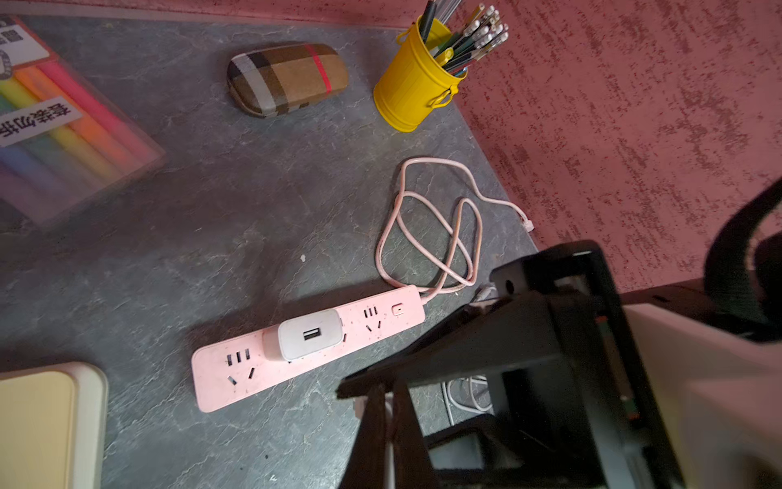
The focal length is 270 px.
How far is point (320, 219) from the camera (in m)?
0.326
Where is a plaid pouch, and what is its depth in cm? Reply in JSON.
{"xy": [283, 78], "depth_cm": 31.3}
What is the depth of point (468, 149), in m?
0.558
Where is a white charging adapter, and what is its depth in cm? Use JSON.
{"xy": [310, 333], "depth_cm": 19.7}
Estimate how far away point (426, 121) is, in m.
0.504
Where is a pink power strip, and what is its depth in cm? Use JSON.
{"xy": [234, 371], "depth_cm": 21.4}
